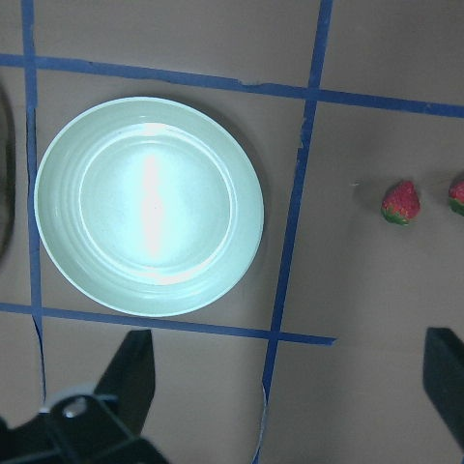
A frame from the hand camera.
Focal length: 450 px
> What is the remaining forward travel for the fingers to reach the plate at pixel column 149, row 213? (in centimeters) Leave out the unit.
25.2
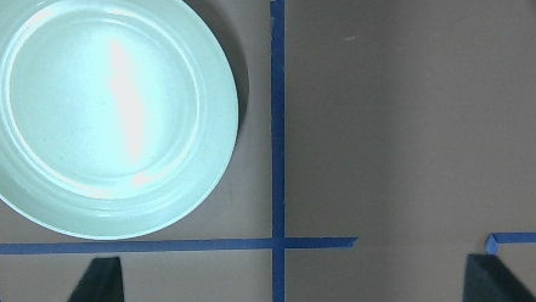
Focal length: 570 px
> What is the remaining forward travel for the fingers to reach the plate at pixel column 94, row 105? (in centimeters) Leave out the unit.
25.2
